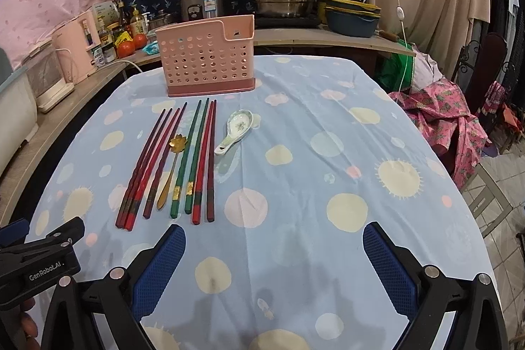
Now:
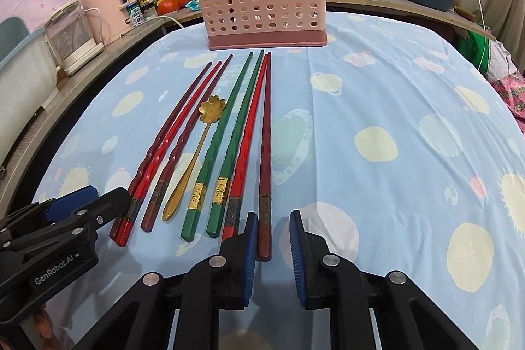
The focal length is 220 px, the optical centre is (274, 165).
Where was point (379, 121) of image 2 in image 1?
[282, 141]
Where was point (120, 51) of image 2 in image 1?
[92, 93]
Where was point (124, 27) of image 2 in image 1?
[89, 68]
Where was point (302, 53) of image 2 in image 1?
[236, 99]
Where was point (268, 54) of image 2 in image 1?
[213, 102]
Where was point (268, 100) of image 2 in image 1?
[213, 135]
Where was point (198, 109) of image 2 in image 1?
[169, 143]
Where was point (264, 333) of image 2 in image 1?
[221, 257]
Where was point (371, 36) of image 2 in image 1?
[290, 77]
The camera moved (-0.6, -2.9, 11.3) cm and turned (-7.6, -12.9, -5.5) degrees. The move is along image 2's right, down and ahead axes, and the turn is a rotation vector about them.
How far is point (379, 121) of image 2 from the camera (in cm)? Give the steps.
Match in image 1: (282, 141)
Lens distortion: too large to triangulate
Depth ≈ 16.4 cm
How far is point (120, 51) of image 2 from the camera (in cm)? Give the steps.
Match in image 1: (92, 93)
Lens distortion: too large to triangulate
Depth ≈ 35.6 cm
